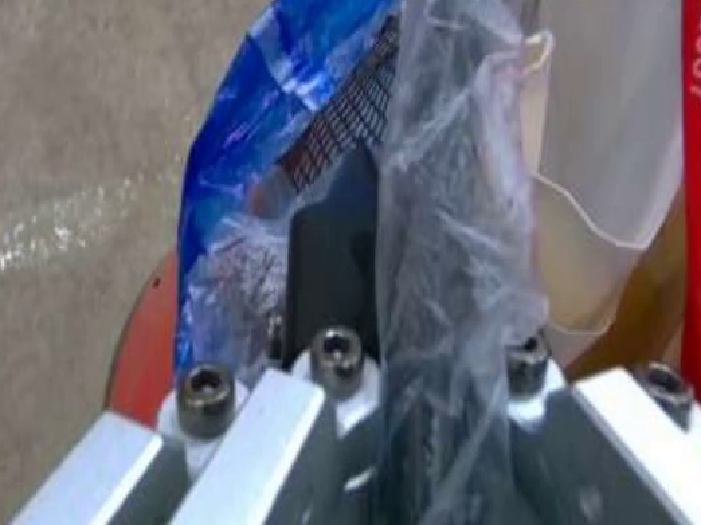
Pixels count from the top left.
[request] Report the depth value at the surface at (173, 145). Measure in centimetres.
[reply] 57.6 cm
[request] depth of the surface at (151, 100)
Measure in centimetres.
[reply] 58.6 cm
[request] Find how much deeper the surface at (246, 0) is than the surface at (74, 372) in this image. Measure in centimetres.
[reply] 19.9 cm
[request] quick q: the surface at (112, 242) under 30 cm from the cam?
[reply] No
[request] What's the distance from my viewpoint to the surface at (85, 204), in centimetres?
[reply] 52.6 cm
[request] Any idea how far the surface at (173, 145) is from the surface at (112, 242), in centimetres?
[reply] 9.3 cm
